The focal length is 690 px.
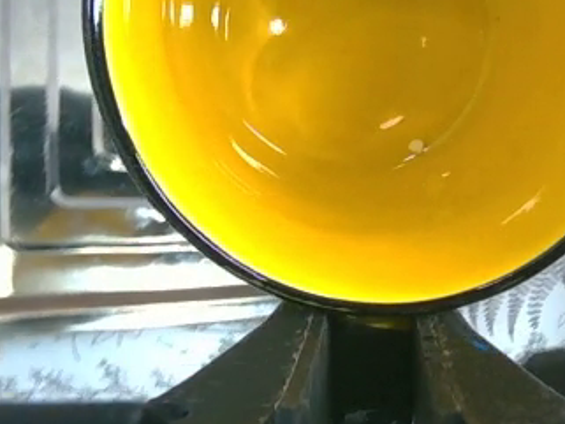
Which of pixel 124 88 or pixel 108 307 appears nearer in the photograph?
pixel 124 88

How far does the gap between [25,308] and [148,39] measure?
0.880ft

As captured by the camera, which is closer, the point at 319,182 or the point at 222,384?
the point at 222,384

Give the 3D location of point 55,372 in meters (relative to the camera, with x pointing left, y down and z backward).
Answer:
(0.110, 0.079, -0.358)

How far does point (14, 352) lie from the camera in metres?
0.353

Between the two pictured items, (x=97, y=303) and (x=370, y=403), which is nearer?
(x=370, y=403)

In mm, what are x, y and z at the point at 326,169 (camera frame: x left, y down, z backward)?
(-9, -9, -140)

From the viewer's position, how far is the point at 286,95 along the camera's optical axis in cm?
13.8

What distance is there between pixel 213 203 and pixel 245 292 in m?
0.280

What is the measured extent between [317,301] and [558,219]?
1.65 inches

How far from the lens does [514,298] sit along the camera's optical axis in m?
0.469

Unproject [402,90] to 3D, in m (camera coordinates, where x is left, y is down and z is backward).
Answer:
(-0.025, -0.025, -0.140)

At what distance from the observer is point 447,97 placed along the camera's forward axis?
5.51 inches

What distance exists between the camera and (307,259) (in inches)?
4.61

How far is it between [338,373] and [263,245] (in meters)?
0.026

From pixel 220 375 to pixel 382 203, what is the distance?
0.187ft

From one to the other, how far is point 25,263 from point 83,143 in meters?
0.068

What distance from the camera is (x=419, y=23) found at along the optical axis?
0.448 feet

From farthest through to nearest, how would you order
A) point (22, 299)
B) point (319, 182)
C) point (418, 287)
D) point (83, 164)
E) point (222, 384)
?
point (83, 164) → point (22, 299) → point (319, 182) → point (418, 287) → point (222, 384)

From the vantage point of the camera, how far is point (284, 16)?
5.34 inches

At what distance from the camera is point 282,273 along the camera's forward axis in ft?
0.364

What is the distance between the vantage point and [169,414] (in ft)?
0.241

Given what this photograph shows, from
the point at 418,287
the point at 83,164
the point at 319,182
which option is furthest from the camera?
the point at 83,164
